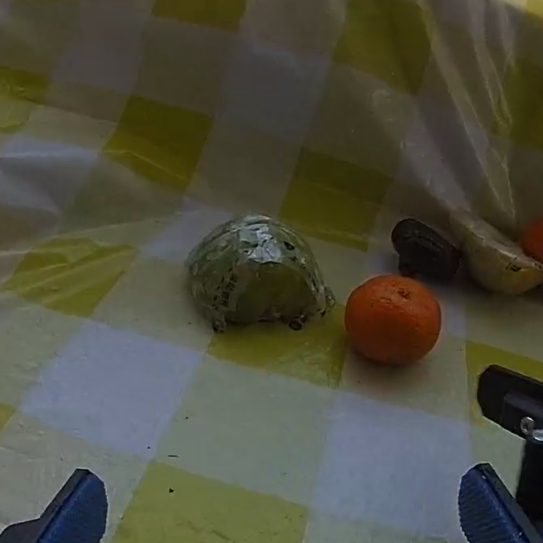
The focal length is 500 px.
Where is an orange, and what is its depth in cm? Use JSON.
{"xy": [393, 316], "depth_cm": 19.6}
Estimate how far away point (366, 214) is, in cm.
29.2
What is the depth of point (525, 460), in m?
0.095
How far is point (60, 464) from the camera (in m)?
0.154
